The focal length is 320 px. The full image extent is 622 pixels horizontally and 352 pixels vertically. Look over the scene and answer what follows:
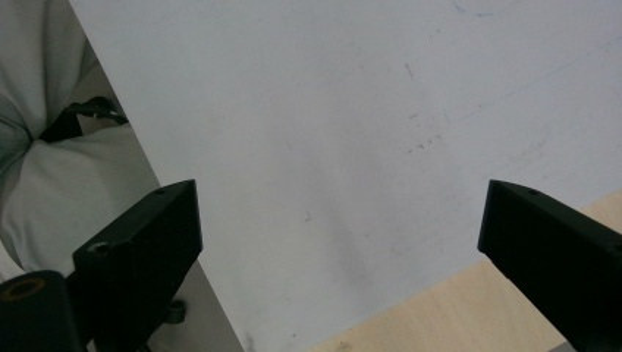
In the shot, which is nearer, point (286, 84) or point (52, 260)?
point (286, 84)

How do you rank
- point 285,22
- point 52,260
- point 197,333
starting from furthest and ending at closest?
point 197,333 > point 52,260 > point 285,22

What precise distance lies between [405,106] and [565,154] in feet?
0.507

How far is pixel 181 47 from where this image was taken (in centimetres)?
27.2

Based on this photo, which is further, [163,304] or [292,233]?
[292,233]

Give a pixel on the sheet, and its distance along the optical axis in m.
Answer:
(330, 147), 0.278 m

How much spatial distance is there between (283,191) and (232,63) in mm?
118

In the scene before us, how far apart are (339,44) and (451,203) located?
0.562 feet

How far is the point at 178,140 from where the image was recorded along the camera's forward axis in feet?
0.894

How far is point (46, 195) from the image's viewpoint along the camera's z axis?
0.379 metres

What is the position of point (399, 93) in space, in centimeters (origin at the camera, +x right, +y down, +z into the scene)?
(7.9, -7.3, 28.1)

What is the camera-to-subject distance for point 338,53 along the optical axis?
278mm

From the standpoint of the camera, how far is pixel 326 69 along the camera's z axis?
27.8 cm

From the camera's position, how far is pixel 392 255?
28.2 cm

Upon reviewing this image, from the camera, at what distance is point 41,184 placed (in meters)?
0.381

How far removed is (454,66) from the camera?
283 mm

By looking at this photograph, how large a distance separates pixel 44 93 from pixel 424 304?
0.527 metres

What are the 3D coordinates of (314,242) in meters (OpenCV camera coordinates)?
(0.004, 0.059, 0.279)
